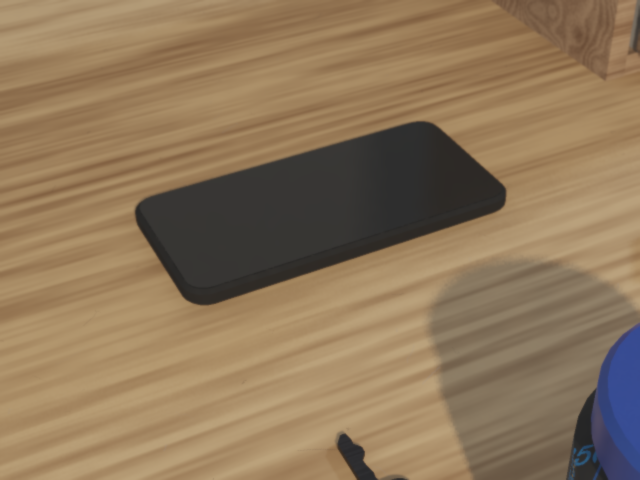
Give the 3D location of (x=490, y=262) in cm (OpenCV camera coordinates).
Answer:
(6.6, 0.9, 44.5)

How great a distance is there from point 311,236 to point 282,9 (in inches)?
8.47

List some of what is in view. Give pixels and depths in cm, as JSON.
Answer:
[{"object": "phone", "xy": [314, 210], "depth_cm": 46.0}]

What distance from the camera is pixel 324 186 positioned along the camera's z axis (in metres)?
0.47

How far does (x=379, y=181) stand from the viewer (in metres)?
0.48

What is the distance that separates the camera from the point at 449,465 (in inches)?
14.33

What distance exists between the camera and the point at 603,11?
1.778ft

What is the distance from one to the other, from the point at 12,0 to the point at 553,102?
0.30 meters

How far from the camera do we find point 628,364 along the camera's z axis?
0.26 meters

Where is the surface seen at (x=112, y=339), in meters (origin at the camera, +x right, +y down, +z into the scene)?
(-0.075, 0.036, 0.413)

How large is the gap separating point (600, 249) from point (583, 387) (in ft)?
0.26

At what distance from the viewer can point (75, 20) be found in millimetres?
614

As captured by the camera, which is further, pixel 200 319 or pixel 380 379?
pixel 200 319

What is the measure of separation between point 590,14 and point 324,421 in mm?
273

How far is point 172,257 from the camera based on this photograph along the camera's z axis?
0.44 m

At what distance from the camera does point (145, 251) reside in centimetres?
45.4

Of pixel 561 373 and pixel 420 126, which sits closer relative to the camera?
pixel 561 373

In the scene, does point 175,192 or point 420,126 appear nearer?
point 175,192
